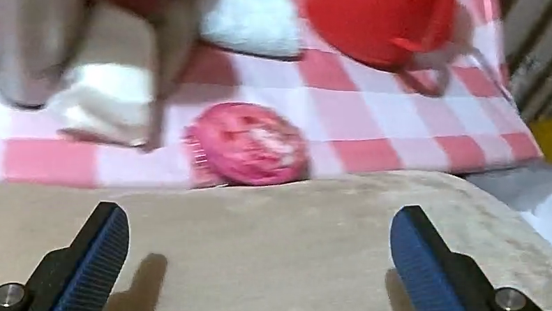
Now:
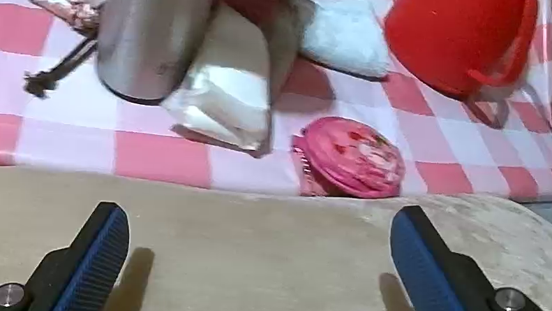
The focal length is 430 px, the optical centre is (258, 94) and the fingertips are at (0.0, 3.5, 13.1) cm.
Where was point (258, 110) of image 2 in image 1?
[139, 104]
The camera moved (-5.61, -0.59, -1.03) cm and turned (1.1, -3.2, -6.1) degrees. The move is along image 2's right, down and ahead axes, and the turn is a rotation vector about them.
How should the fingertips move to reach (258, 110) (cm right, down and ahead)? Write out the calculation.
Match in image 1: (139, 104)
Lens distortion: small
Corrected for the turn = (139, 104) rotated by (-1.1, 3.2, 6.1) degrees = (164, 101)
Parallax in x = 164 - 258 = -94 px
Pixels from centre = 164 - 258 = -94 px
Depth = (focal length * move right - pixels from centre * move ahead) / parallax = (430 * (-5.61) - (-94) * (-1.03)) / (-94) = (-2412.3 - 96.82) / (-94) = -2509.12 / (-94) = 26.7 cm
Right of the camera = (x - centre x) * depth / focal length = (258 - 258) * 26.7 / 430 = 0.0 cm
Down from the camera = (y - centre y) * depth / focal length = (110 - 94) * 26.7 / 430 = 1.0 cm
Offset = (right, down, depth) - fingertips = (0.0, 1.0, 26.7) - (0.0, 3.5, 13.1) = (0.0, -2.5, 13.6) cm
Between the fingers? no
